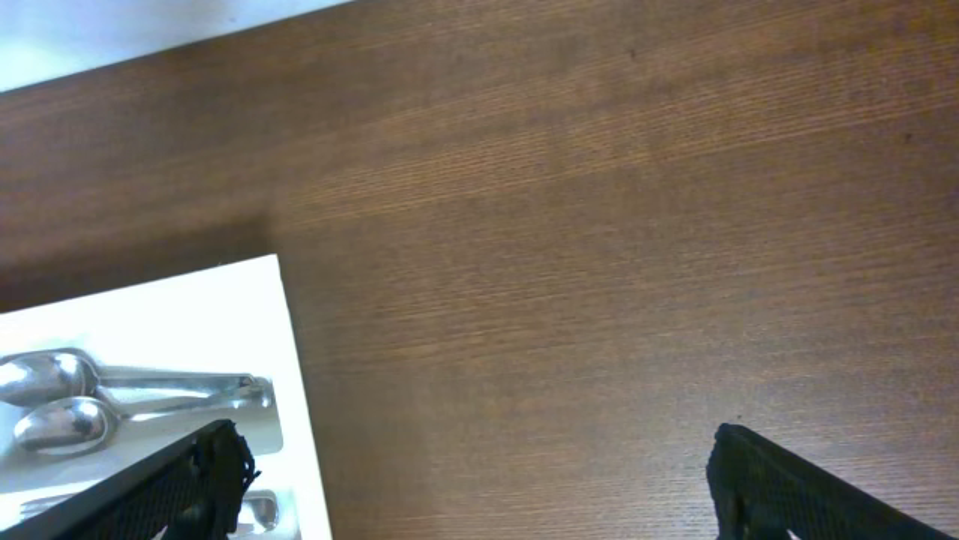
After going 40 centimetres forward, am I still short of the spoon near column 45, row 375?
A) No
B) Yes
A
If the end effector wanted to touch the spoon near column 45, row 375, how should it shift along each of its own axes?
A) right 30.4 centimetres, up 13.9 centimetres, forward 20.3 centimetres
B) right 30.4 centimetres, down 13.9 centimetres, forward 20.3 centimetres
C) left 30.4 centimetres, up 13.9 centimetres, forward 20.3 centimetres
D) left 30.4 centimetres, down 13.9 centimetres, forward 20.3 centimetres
D
